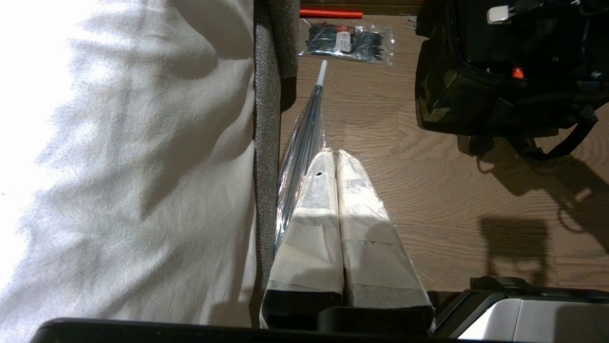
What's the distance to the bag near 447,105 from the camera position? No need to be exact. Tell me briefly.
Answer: The depth at the bag near 447,105 is 591 millimeters.
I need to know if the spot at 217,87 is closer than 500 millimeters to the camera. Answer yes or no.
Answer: Yes
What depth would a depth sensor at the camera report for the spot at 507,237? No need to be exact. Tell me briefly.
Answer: The spot at 507,237 is at a depth of 617 millimeters.
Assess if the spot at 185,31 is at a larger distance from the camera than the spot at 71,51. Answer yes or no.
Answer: Yes
